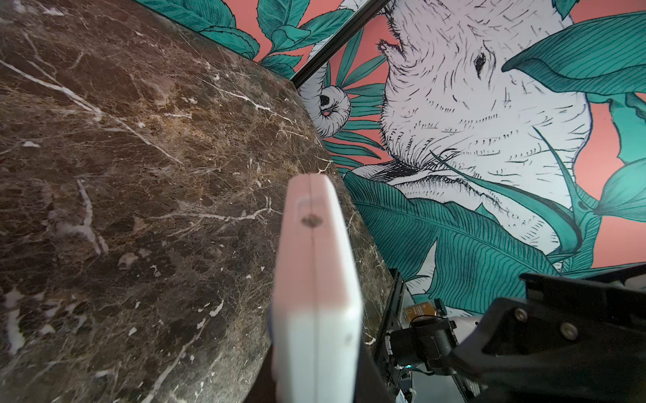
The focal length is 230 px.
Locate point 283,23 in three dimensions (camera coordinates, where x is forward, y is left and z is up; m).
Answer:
(0.611, 0.087, 0.431)

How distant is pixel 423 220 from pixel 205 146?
656 mm

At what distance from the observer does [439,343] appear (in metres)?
0.079

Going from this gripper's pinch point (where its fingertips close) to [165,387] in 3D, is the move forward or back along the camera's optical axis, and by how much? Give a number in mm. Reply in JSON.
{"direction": "back", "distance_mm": 31}

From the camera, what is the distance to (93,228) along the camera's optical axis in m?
0.206

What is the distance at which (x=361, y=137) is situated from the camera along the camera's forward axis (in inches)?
30.70

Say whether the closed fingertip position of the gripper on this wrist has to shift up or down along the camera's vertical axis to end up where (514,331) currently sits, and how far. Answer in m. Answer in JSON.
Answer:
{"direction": "down", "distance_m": 0.027}

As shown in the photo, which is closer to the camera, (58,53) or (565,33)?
(58,53)

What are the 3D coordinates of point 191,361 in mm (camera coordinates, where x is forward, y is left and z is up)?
(75, 41, -52)

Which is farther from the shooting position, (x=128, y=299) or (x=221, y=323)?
(x=221, y=323)

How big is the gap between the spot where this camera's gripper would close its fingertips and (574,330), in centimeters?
13.5

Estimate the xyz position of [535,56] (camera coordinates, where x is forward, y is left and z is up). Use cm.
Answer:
(55.4, -53.8, 31.5)

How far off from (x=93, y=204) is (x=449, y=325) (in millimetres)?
506

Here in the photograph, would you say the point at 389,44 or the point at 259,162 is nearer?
the point at 259,162

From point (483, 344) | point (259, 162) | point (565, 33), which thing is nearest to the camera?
point (483, 344)

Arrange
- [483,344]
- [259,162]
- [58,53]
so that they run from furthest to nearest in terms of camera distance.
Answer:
[259,162]
[58,53]
[483,344]

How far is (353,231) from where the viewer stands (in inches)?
25.32

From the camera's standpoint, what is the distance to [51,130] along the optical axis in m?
0.213

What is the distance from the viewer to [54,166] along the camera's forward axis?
0.664ft

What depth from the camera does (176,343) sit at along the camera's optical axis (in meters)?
0.217

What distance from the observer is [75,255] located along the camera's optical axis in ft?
0.622

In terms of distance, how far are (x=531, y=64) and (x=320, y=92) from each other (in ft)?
1.914

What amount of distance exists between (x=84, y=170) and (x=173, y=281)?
5.19 inches

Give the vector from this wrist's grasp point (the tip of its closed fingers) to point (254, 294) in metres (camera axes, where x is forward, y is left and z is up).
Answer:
(0.213, 0.083, -0.076)

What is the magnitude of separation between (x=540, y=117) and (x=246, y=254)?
751 millimetres

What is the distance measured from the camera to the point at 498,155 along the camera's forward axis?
61.6 centimetres

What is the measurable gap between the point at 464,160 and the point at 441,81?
0.224 metres
